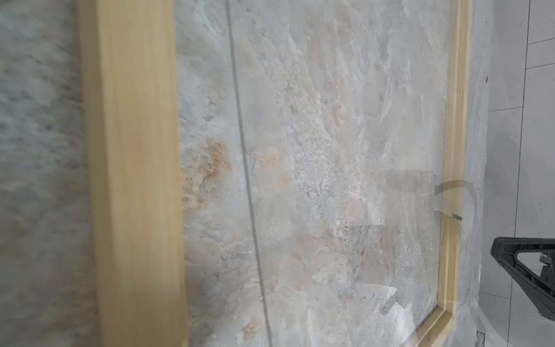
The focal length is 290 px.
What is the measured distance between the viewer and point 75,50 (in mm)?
79

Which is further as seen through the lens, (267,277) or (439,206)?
(439,206)

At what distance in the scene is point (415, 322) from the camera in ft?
0.848

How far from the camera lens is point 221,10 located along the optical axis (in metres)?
0.109

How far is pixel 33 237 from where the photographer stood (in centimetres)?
7.1

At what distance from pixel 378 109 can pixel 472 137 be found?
0.298 metres

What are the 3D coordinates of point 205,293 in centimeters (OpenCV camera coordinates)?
(-2.4, 3.9, 9.9)

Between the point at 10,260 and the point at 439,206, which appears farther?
the point at 439,206

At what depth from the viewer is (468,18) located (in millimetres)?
342

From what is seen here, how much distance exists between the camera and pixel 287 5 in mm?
134

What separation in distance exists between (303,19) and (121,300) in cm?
12.8

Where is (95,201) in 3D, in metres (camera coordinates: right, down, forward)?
(-0.045, 0.007, 0.077)

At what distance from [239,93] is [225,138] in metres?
0.017

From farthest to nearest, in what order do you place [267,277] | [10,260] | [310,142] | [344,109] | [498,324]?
[498,324]
[344,109]
[310,142]
[267,277]
[10,260]

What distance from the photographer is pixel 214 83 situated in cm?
10.6

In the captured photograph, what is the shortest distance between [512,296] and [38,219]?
71.3 centimetres

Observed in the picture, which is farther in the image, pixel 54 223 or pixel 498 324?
pixel 498 324

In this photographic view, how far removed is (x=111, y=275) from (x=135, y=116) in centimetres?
3.8

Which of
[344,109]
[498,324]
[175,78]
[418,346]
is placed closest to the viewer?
[175,78]

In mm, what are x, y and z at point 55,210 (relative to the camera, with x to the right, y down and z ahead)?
(-52, 9, 74)

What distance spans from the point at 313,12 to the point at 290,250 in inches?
4.18

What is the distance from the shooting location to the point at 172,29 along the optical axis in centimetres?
8.9

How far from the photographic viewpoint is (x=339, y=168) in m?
0.164
